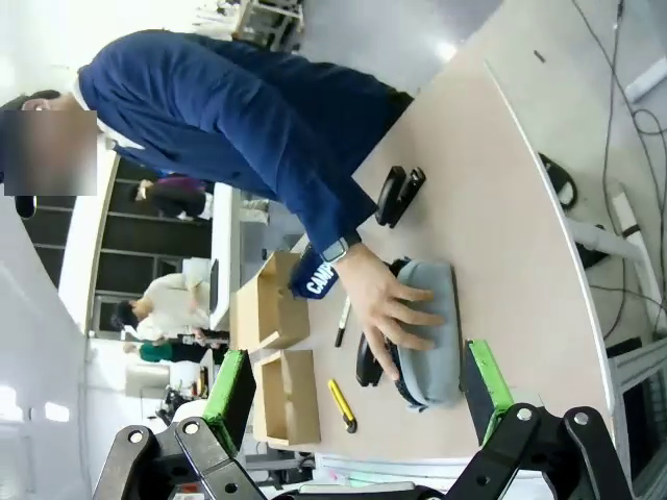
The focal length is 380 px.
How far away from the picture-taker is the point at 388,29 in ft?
7.687

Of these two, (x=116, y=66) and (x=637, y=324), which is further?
(x=637, y=324)

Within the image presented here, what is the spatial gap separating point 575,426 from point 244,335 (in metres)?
1.194

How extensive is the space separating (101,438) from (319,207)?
584.4 centimetres

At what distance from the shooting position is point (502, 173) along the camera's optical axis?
1.508 feet

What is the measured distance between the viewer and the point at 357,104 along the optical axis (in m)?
0.814

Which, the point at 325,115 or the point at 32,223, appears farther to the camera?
the point at 32,223

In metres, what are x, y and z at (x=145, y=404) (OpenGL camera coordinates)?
(-2.863, -2.236, -4.980)

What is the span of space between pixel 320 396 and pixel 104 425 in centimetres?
538.7

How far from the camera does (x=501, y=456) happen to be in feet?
0.246

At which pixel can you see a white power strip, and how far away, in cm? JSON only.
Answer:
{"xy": [626, 224], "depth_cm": 99.1}

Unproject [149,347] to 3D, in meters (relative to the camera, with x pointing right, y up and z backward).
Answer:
(-2.359, -1.150, -4.379)

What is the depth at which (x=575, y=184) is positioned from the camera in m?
1.176

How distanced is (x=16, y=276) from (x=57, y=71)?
322.2 centimetres

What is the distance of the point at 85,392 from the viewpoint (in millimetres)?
4575

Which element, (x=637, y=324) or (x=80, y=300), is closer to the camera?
(x=637, y=324)

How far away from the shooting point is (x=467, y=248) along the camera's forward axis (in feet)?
1.685

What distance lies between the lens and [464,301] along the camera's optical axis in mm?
512
